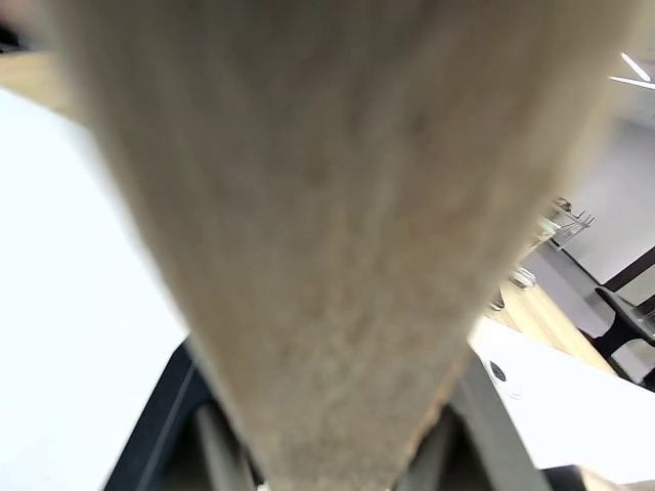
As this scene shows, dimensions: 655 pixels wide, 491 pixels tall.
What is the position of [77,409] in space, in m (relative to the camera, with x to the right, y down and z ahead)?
(-0.139, 0.088, 0.174)

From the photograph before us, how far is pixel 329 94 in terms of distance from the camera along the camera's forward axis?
0.107 ft

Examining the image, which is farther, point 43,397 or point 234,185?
point 43,397

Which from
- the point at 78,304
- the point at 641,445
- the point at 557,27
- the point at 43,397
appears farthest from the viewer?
the point at 641,445

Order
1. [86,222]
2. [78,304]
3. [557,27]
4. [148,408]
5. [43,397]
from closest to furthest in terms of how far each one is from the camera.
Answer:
1. [557,27]
2. [148,408]
3. [43,397]
4. [78,304]
5. [86,222]

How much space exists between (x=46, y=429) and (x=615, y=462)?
0.610 meters

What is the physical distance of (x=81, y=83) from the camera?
33mm

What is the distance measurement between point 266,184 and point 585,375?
0.760 m

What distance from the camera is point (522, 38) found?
0.031m

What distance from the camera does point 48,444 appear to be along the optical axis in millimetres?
157

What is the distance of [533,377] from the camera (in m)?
0.466

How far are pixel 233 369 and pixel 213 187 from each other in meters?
0.030

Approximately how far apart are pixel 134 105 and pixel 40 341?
229mm

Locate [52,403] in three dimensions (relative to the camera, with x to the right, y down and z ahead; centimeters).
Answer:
(-15.1, 8.3, 17.0)

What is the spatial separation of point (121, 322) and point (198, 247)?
23.0 centimetres

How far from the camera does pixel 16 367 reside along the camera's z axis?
173mm

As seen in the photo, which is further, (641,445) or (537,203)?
(641,445)

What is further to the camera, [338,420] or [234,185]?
[338,420]

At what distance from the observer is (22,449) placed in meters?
0.149

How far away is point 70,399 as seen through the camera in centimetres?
17.6

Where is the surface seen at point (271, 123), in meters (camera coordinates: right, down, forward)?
(-0.006, -0.014, 0.034)

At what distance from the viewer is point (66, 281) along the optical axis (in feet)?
0.735

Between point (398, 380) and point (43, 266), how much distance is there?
0.905 feet
